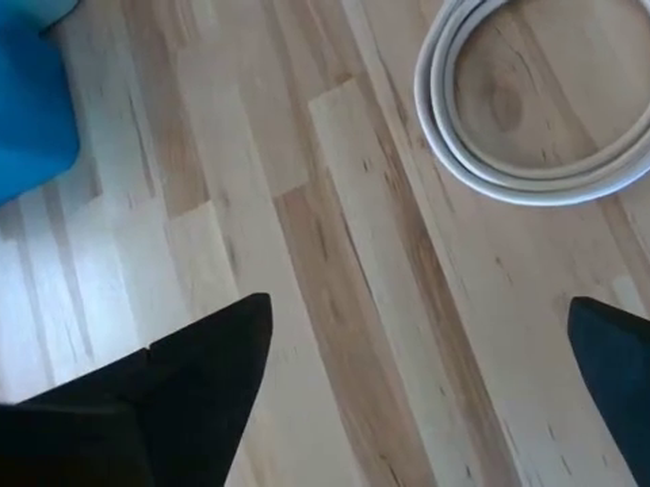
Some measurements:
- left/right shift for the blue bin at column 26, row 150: left 27 cm
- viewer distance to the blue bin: 31 cm
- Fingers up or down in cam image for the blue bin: up
